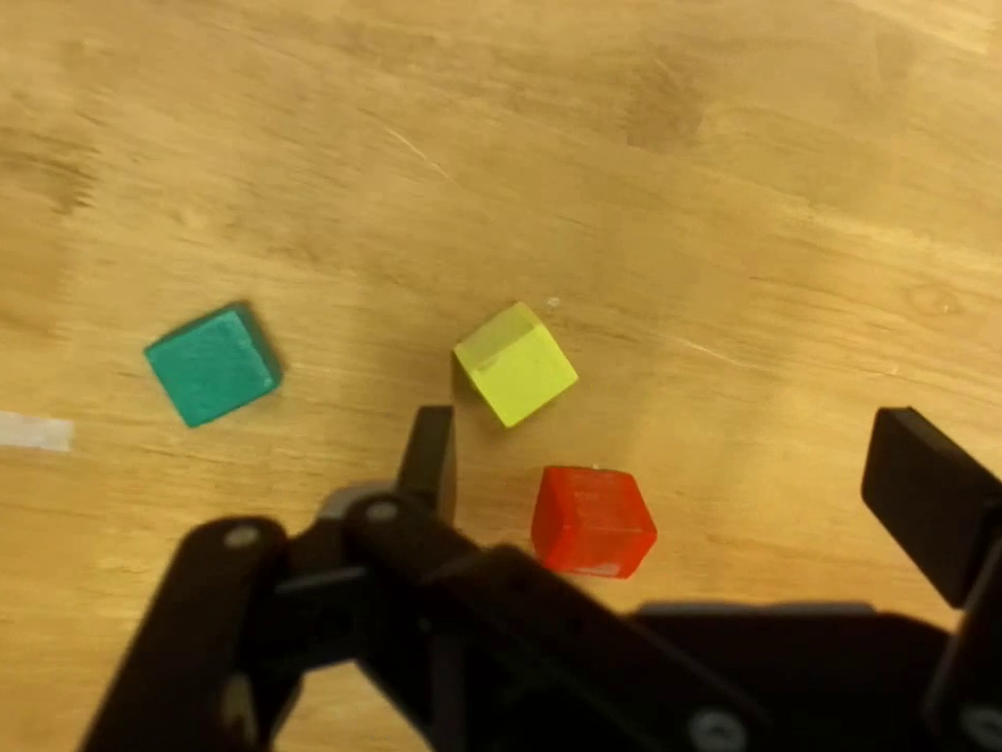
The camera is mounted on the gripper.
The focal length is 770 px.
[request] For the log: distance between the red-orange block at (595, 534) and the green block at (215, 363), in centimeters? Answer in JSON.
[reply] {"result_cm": 14.5}
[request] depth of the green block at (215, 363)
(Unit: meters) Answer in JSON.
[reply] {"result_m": 0.258}
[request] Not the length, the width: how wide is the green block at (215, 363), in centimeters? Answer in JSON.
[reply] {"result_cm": 3.7}
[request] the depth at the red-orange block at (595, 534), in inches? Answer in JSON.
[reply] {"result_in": 11.0}
